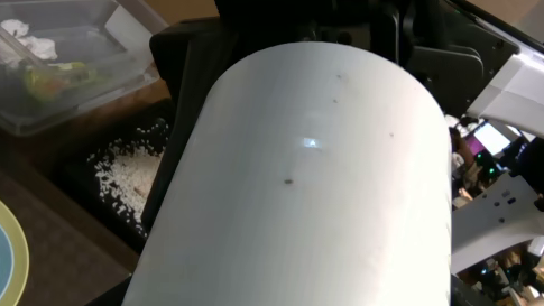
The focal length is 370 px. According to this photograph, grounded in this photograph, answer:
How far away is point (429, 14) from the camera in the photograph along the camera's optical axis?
0.632 ft

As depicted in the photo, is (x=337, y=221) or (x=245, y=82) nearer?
(x=337, y=221)

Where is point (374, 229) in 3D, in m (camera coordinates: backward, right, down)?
(-0.063, 0.018, 0.013)

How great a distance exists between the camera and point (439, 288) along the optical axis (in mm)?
68

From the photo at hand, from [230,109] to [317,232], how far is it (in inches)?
1.50

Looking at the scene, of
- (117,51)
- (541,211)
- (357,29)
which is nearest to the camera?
(357,29)

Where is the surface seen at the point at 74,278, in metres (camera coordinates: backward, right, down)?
(-0.360, -0.193, 0.123)

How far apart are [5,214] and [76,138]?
0.162 metres

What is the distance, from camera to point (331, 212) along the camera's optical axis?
63 mm

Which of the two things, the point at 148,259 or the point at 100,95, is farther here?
the point at 100,95

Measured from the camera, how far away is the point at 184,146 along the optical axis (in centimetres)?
10.6

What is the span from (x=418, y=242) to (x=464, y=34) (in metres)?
0.188

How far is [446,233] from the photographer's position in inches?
3.03

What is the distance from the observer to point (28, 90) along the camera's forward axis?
0.452 meters

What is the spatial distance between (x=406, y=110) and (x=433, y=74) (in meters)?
0.139

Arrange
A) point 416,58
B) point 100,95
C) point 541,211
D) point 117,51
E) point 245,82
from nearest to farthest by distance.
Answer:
point 245,82, point 416,58, point 541,211, point 100,95, point 117,51

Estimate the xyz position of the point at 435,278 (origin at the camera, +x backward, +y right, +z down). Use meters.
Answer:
(-0.068, 0.031, 0.024)

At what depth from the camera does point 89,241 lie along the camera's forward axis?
0.397 metres

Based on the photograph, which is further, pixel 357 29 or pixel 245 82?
pixel 357 29

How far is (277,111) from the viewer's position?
7.7 cm

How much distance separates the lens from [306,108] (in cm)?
7.7

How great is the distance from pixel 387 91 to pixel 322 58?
0.017 meters

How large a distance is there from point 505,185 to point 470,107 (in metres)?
0.183
